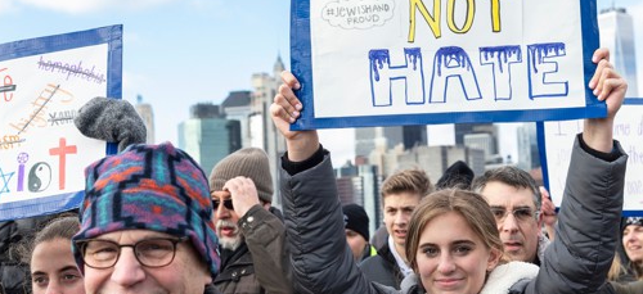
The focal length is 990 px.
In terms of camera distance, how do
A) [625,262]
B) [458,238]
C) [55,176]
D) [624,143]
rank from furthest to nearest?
[625,262]
[624,143]
[55,176]
[458,238]

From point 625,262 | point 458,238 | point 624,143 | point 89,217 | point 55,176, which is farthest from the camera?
point 625,262

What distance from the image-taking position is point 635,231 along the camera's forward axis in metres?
7.16

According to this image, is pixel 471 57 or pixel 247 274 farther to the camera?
pixel 247 274

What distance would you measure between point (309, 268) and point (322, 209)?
20 cm

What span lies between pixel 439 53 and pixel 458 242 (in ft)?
2.61

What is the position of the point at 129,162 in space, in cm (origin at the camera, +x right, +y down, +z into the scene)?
(-45, 4, 238)

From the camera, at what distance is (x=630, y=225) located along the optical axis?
23.6ft

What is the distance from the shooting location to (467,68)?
12.1 ft

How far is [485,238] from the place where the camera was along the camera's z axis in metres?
3.33

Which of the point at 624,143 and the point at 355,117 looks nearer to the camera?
the point at 355,117

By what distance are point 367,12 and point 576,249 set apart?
4.10 feet

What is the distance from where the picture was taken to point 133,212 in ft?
7.48

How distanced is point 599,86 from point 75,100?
2469mm

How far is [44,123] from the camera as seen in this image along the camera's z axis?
4.73 metres

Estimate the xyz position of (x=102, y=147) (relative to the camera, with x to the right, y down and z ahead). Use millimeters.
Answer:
(-965, -2, 4479)

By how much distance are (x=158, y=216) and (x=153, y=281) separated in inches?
5.9

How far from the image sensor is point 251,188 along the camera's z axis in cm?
487

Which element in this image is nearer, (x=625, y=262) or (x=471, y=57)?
(x=471, y=57)

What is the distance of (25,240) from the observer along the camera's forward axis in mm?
4899

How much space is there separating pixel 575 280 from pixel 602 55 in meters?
0.87

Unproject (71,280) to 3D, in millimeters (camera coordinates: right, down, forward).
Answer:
(-928, 497, 3804)

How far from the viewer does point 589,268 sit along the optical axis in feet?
10.2
